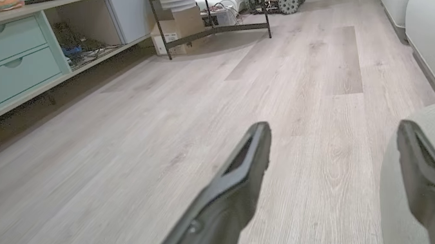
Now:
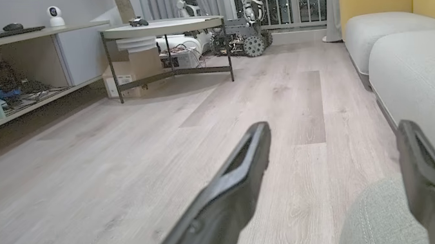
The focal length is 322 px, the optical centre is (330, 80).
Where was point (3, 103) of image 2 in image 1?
[68, 59]
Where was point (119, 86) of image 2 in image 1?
[166, 44]
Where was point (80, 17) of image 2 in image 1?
out of view
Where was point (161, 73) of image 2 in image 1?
[203, 31]
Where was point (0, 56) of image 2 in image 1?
[59, 17]
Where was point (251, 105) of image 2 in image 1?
[289, 59]
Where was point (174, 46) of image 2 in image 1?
[213, 5]
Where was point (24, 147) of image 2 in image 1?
[91, 98]
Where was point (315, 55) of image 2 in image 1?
[349, 11]
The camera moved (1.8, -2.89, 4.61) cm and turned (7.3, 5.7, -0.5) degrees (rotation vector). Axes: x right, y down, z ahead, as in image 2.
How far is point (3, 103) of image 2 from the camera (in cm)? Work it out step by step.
Match in image 1: (68, 59)
Lens distortion: too large to triangulate
Depth ~ 153.0 cm
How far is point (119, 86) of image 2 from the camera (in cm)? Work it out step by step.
Match in image 1: (166, 44)
Lens distortion: small
Corrected for the turn = (166, 44) rotated by (-7.3, -5.7, 0.5) degrees = (125, 83)
Disparity in x = 125 - 119 = 6 px, too small to triangulate
Depth ~ 199.7 cm
